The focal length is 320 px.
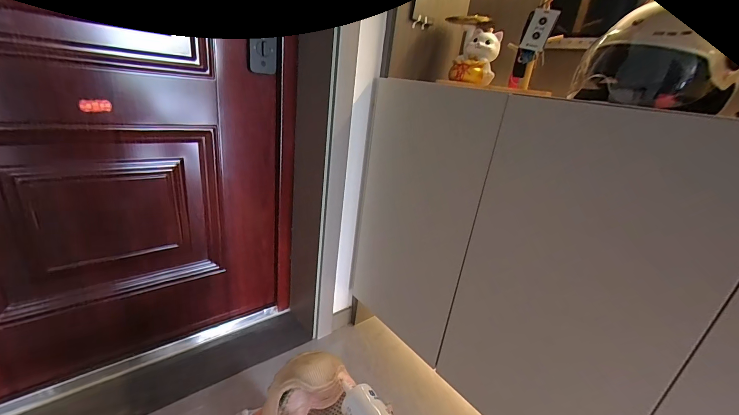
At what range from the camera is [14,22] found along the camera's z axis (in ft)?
1.990

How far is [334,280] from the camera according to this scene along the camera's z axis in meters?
1.107

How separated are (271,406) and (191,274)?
2.938 feet

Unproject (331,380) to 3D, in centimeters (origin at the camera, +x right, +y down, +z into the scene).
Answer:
(-3.3, 14.9, 27.1)

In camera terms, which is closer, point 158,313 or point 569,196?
point 569,196

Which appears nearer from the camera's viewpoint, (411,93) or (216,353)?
(411,93)

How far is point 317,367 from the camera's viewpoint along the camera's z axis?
10.59 inches

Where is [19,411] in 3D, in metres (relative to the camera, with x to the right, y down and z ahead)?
(-0.906, 0.529, 0.816)

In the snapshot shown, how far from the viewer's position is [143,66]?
758 millimetres

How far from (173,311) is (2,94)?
68.1 centimetres

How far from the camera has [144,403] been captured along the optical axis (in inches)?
35.53

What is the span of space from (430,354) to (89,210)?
0.979 m

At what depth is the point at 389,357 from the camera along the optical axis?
110.6cm

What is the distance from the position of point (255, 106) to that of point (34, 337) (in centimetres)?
83.1

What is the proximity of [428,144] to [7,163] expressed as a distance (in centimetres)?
96.6

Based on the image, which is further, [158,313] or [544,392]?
[158,313]

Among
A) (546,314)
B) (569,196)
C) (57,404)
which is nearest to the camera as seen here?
(569,196)

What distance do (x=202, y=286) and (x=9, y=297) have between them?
42.3 centimetres

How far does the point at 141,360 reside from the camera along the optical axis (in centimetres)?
98.6

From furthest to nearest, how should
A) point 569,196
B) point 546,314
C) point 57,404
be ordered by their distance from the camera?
1. point 57,404
2. point 546,314
3. point 569,196

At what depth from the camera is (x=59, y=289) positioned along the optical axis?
2.660 feet

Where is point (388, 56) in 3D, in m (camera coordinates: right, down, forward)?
(0.054, -0.435, 0.908)

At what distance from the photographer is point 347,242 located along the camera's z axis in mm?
1110
